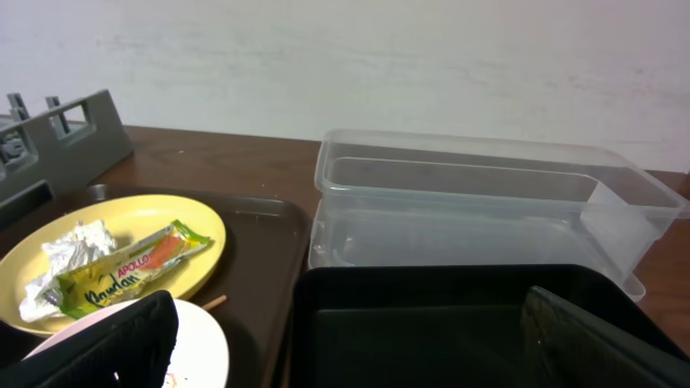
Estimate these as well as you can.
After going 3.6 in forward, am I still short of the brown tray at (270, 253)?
yes
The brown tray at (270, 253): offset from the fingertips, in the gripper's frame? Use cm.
The fingertips will meet the brown tray at (270, 253) after a gripper-frame move of 7.4 cm left, 13.3 cm down and 22.6 cm forward.
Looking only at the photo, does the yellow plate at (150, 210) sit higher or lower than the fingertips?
In the photo, the yellow plate at (150, 210) appears higher than the fingertips.
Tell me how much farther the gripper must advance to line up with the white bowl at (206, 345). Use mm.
91 mm along the approach axis.
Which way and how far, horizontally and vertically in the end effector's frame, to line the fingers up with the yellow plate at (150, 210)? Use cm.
You'd move 21.5 cm left and 10.9 cm down.
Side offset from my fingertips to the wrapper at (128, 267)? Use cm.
Something like 18.7 cm left.
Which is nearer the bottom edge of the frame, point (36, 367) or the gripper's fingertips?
Point (36, 367) is closer to the bottom edge than the gripper's fingertips.
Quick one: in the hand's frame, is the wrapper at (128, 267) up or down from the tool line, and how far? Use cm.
The gripper's vertical error to the wrapper at (128, 267), expressed in its own frame, is 11.4 cm down.
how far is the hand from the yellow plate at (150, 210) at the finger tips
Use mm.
That's about 363 mm.
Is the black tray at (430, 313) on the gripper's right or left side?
Right for the black tray at (430, 313).
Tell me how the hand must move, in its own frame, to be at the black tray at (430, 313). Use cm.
Go 7.7 cm right, 15.2 cm down and 16.3 cm forward.
